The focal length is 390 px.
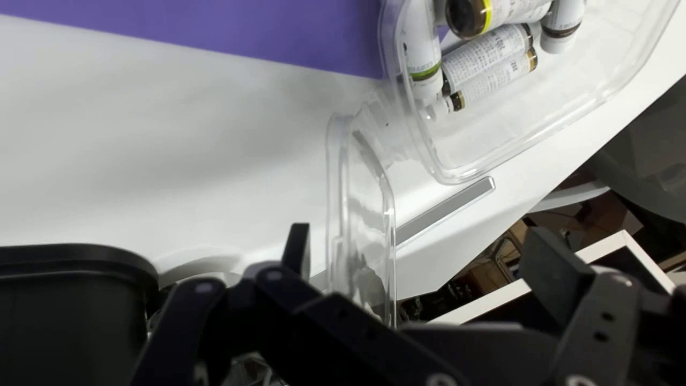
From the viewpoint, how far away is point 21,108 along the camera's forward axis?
0.602ft

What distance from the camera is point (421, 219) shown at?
451 mm

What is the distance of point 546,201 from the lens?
86.5cm

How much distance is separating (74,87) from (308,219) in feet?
0.709

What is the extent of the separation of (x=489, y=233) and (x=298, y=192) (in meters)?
0.390

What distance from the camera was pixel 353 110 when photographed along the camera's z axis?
0.893 ft

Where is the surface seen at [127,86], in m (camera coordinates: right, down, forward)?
(-0.108, -0.054, 0.195)

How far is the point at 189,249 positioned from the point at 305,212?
102 mm

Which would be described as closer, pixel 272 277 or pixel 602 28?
pixel 272 277

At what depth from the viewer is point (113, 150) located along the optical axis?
22.2 centimetres

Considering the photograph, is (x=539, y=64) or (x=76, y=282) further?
(x=539, y=64)

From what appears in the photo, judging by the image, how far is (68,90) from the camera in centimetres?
18.5

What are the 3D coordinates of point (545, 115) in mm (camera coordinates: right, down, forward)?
(194, -77, 381)

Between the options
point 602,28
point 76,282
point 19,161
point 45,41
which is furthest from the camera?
point 602,28

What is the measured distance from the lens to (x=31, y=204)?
0.231 metres

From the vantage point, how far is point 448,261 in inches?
25.52

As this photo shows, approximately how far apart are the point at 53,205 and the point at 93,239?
46 mm
